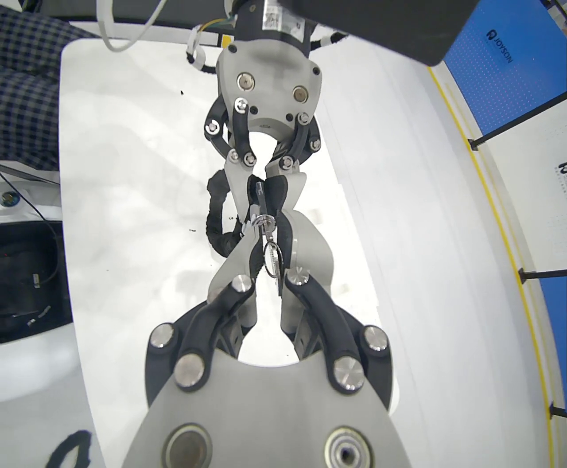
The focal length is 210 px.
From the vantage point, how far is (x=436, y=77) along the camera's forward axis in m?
2.315

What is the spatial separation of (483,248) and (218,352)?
8.628ft

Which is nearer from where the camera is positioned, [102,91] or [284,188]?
[284,188]

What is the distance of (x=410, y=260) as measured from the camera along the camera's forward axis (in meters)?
1.448

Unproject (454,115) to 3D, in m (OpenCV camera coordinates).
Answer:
(1.983, -1.198, 2.183)

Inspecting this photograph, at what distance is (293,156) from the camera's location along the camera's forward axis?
0.160m

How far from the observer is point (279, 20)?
0.445 feet

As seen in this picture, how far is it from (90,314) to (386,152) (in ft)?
6.266

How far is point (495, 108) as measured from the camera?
1919 mm

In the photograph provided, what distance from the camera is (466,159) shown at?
6.814 feet

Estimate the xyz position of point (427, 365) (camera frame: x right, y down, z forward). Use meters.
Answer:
(0.984, 0.925, 1.272)

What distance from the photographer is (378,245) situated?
4.518 feet

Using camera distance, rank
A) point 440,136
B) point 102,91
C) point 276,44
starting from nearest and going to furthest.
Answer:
point 276,44
point 102,91
point 440,136

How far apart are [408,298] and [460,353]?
0.640 m

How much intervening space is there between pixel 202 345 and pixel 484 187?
3.043m

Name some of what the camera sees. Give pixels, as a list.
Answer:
- key ring (272, 259)

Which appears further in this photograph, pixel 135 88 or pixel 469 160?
pixel 469 160

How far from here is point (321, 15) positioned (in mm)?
70
